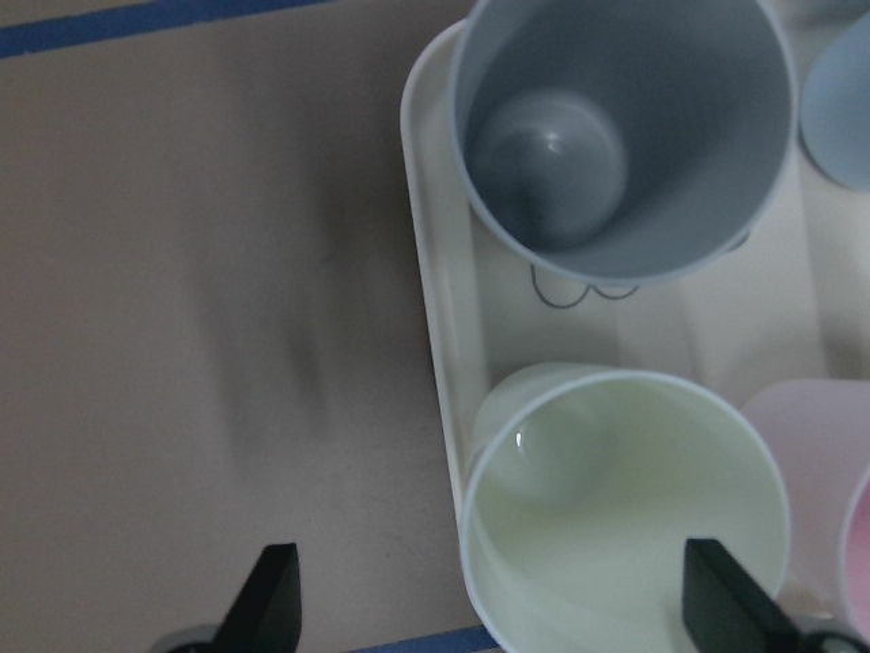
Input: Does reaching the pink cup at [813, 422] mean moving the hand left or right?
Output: Right, no doubt.
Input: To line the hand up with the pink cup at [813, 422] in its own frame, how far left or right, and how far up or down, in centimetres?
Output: You'd move 9.2 cm to the right and 2.9 cm up.
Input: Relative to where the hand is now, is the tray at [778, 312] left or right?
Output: Right.
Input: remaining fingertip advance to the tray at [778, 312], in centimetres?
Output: It's 7.0 cm.
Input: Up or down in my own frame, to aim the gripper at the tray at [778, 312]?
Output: In the gripper's frame, pointing straight at the tray at [778, 312] requires the gripper to move up.
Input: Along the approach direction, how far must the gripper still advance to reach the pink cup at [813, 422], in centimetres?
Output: 1.9 cm more.
